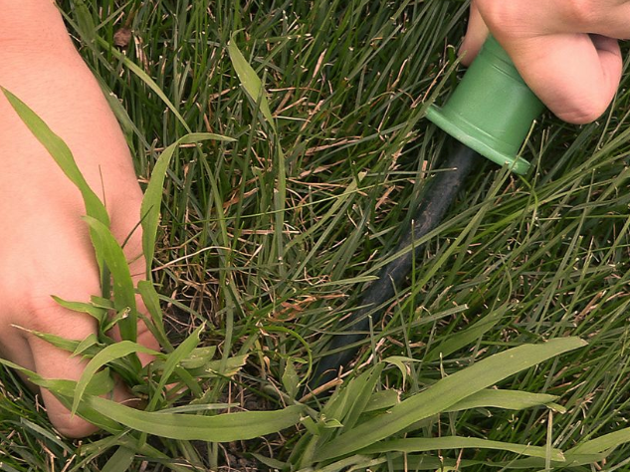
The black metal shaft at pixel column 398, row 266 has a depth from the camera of 47 cm.
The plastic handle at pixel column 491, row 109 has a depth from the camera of 46 cm.
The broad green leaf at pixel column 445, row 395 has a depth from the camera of 42 cm.
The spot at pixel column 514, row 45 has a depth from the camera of 45 cm.
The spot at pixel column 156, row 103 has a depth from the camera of 47 cm.
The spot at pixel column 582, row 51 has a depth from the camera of 45 cm.
